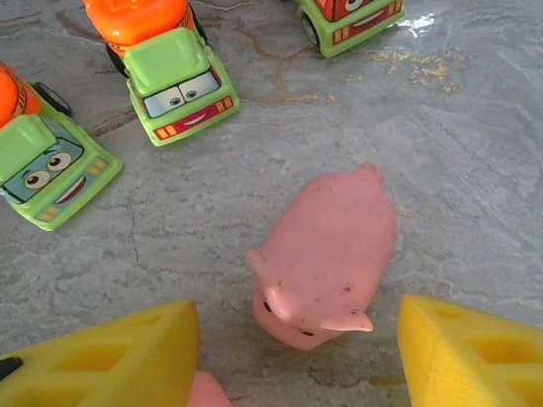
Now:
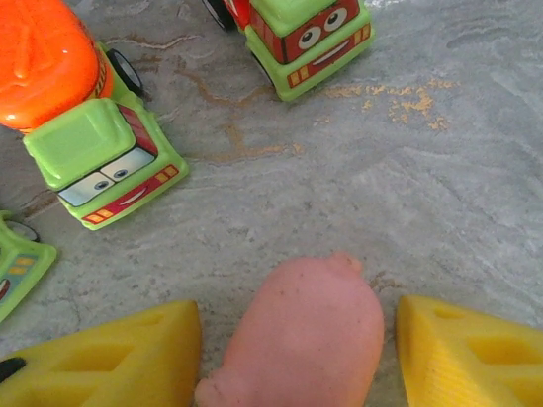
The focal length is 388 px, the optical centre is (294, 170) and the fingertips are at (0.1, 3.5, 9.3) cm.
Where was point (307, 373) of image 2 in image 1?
[335, 250]
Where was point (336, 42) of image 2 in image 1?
[375, 9]
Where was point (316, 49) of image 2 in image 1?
[358, 12]
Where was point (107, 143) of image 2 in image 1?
[188, 63]
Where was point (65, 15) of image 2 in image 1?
out of view
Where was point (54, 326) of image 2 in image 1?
[112, 227]
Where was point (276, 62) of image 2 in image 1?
[325, 20]
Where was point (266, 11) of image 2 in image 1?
out of view
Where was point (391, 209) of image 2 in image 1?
[406, 153]
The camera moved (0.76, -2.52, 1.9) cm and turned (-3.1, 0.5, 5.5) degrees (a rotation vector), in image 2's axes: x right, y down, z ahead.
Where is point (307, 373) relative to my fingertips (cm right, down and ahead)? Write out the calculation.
Same point in image 1: (335, 250)
Lens distortion: small
With the camera's turn undone = (335, 250) rotated by (3.1, -0.5, -5.5) degrees = (338, 224)
Disparity in y = 224 - 373 = -149 px
Pixels from centre = 224 - 170 = 54 px
Depth = (focal length · move down - pixels from centre · move ahead) / disparity = (388 · (-2.52) - 54 · 1.9) / (-149) = (-977.76 - 102.6) / (-149) = -1080.36 / (-149) = 7.3 cm
Right of the camera = (x - centre x) · depth / focal length = (307 - 294) · 7.3 / 388 = 0.2 cm
Down from the camera = (y - centre y) · depth / focal length = (373 - 170) · 7.3 / 388 = 3.8 cm
From the fingertips = (right, down, depth) - fingertips = (0.2, 3.8, 7.3) - (0.1, 3.5, 9.3) = (0.1, 0.3, -2.0) cm
If I closed now, would that point be between the fingertips? yes
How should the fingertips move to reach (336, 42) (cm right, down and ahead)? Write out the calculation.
Same point in image 1: (375, 9)
Lens distortion: small
With the camera's turn undone = (375, 9) rotated by (3.1, -0.5, -5.5) degrees = (356, -23)
Disparity in y = -23 - 42 = -65 px
Pixels from centre = -23 - 170 = -193 px
Depth = (focal length · move down - pixels from centre · move ahead) / disparity = (388 · (-2.52) - (-193) · 1.9) / (-65) = (-977.76 - (-366.7)) / (-65) = -611.06 / (-65) = 9.4 cm
Right of the camera = (x - centre x) · depth / focal length = (336 - 294) · 9.4 / 388 = 1.0 cm
Down from the camera = (y - centre y) · depth / focal length = (42 - 170) · 9.4 / 388 = -3.1 cm
From the fingertips = (right, down, depth) - fingertips = (1.0, -3.1, 9.4) - (0.1, 3.5, 9.3) = (0.9, -6.6, 0.1) cm
If I closed now, would that point be between the fingertips? no
